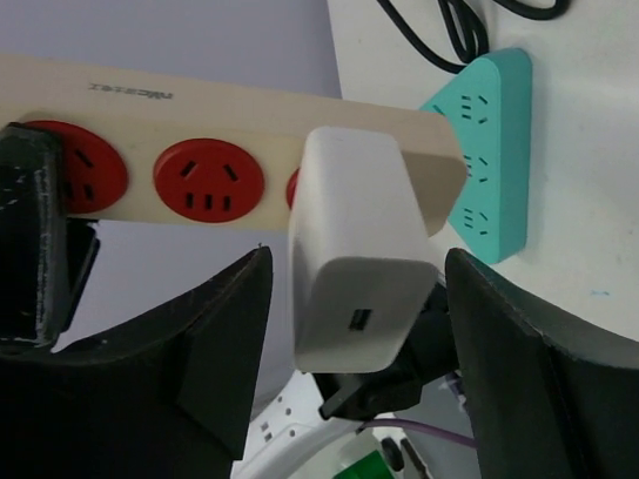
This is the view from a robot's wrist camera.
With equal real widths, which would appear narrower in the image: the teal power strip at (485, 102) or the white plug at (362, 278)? the teal power strip
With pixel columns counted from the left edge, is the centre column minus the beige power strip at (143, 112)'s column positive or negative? positive
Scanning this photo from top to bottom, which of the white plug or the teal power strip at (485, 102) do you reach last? the white plug
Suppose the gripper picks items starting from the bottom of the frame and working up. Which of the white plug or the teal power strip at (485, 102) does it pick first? the white plug
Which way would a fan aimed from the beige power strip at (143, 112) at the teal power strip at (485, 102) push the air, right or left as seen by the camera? right
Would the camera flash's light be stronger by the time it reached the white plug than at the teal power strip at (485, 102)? yes
